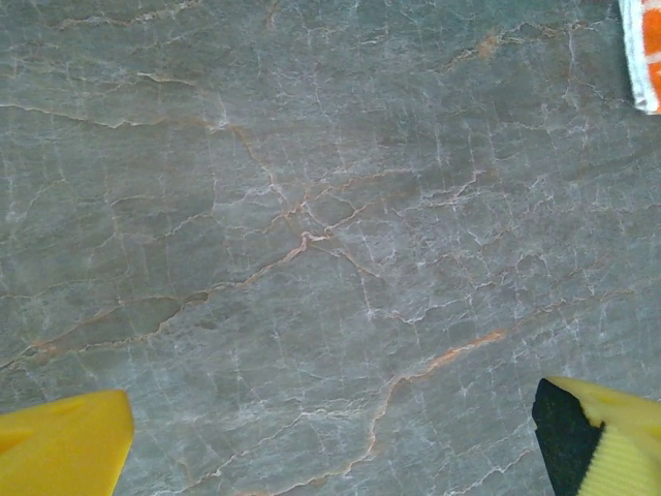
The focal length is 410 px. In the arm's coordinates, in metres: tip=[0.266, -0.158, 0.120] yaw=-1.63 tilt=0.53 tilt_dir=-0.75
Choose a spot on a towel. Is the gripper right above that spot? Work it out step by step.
Towel: pixel (638, 33)
Where the gripper would land: (253, 311)
Gap right in the picture ≈ 0.244 m
Gap up in the picture ≈ 0.160 m
Picture right, in the arm's axes = (cos(yaw), sin(yaw)) = (cos(-1.63), sin(-1.63)) = (-0.059, -0.998)
Picture up, in the arm's axes = (-sin(yaw), cos(yaw)) = (0.998, -0.059)
Move = gap right × picture right + gap up × picture up = 0.244 × (-0.059, -0.998) + 0.160 × (0.998, -0.059) = (0.145, -0.253) m
Goal = tip + move = (0.266, -0.158) + (0.145, -0.253) = (0.411, -0.411) m
Length of the move = √(0.145² + (-0.253)²) = 0.292 m
Lined up (within 0.02 m)? 0.292 ≥ 0.02, so no
